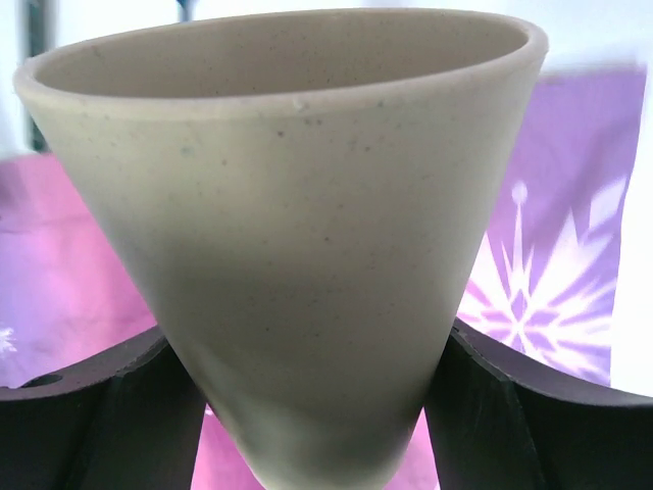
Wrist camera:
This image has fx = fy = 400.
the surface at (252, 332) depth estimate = 2.5 inches
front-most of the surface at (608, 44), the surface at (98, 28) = The surface at (608, 44)
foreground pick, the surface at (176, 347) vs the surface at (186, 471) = The surface at (176, 347)
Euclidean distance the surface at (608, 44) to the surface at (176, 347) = 8.4 inches
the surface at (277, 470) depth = 4.2 inches
